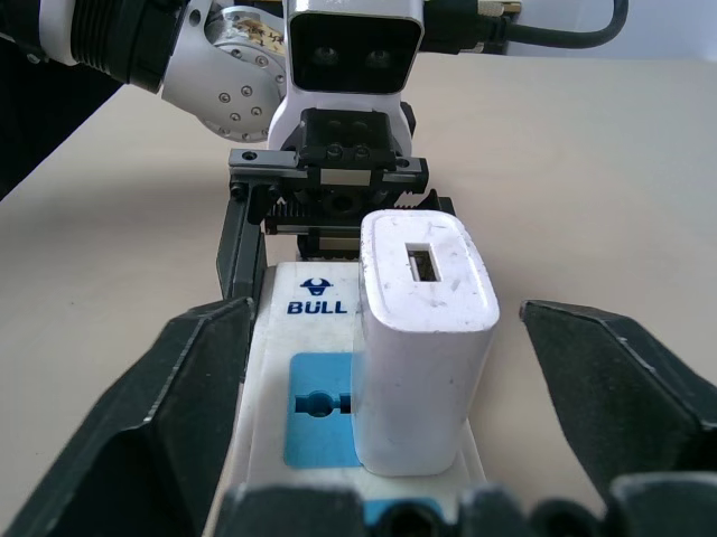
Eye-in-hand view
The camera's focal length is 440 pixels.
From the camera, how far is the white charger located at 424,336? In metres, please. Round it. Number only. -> 0.08
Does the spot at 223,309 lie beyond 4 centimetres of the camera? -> Yes
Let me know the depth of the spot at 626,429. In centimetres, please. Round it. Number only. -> 7
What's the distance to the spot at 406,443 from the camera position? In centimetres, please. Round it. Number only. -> 9
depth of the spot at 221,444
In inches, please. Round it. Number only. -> 3
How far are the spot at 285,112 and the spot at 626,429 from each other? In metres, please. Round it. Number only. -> 0.15
